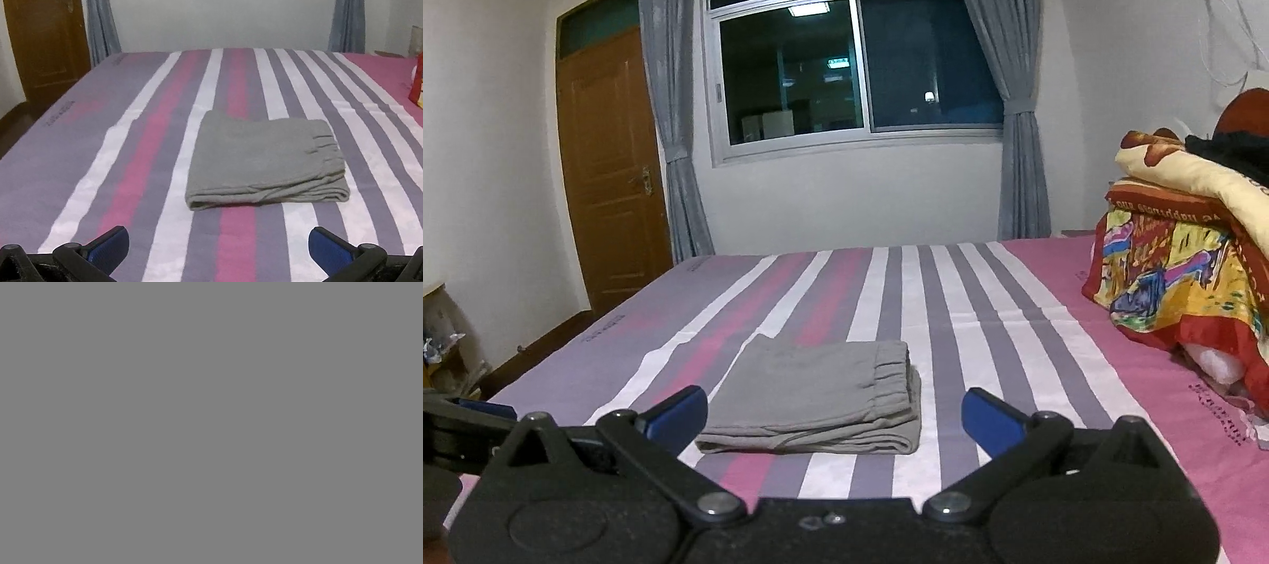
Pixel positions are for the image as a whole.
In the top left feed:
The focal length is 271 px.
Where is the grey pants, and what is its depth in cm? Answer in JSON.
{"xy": [265, 161], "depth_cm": 55.3}
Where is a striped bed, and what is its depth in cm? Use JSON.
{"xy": [37, 166], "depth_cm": 56.5}
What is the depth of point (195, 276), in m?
0.360
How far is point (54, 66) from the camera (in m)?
1.808
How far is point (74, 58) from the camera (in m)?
1.788
